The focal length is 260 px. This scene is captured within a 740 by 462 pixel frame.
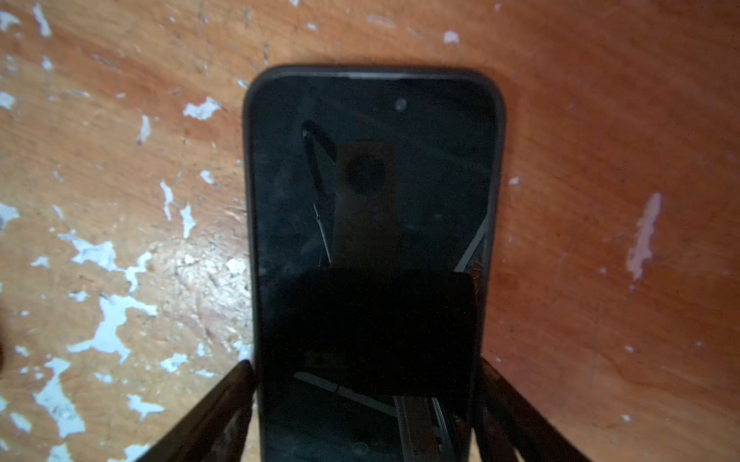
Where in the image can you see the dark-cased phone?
(372, 179)

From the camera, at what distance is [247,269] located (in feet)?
0.301

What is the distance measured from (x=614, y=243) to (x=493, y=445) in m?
0.075

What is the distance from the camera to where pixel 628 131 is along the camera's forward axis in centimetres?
8.3

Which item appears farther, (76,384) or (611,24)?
(76,384)

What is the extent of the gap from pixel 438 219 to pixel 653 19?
0.085 m

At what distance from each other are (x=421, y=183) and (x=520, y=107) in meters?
0.039

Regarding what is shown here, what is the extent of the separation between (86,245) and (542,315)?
164mm

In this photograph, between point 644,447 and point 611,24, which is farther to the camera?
point 644,447

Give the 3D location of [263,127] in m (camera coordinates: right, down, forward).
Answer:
(-0.030, -0.028, 0.080)

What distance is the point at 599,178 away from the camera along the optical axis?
0.281 feet

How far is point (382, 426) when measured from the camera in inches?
3.63

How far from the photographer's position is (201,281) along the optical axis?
0.304ft

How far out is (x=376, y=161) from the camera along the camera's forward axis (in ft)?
0.263

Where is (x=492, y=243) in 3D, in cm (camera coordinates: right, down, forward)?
(4.4, 0.6, 8.7)

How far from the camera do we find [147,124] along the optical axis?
3.34 inches

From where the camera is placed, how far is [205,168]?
8.7 cm
